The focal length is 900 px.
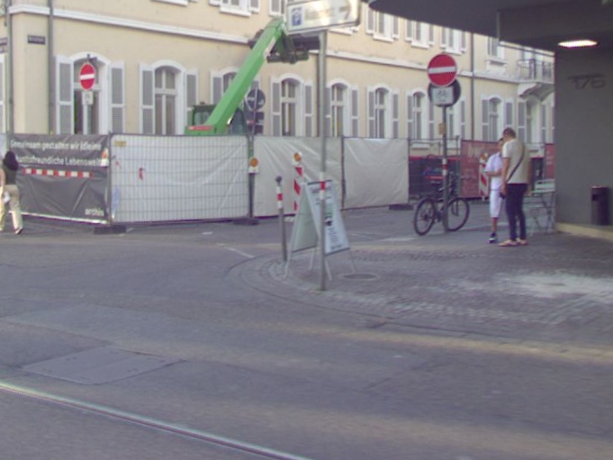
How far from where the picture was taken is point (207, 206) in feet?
63.0

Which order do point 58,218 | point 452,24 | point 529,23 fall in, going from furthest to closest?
1. point 58,218
2. point 452,24
3. point 529,23

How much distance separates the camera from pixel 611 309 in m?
8.86

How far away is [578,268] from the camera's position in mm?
11485

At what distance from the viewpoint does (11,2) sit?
20.3 m

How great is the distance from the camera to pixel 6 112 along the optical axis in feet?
68.0

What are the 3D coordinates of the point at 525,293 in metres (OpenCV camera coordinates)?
(2.25, 0.62, 9.83)

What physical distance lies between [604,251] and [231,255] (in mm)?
5383

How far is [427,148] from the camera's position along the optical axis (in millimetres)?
36426

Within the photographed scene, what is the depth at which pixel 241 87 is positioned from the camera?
73.3 ft

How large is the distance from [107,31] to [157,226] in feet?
17.8

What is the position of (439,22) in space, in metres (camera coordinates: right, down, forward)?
(2.12, -3.28, 14.66)

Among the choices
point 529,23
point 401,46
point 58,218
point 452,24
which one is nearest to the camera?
point 529,23

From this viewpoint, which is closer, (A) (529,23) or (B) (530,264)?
(B) (530,264)

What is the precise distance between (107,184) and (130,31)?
664 centimetres

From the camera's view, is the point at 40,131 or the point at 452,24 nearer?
the point at 452,24

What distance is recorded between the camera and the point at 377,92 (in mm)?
33556

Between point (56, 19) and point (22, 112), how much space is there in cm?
243

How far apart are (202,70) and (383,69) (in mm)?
10167

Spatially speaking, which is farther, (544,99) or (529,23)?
(544,99)

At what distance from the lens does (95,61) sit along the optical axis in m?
22.0

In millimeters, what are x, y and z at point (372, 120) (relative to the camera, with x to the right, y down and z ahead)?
(2330, -3893, 32958)

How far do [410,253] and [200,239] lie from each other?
4.77 m
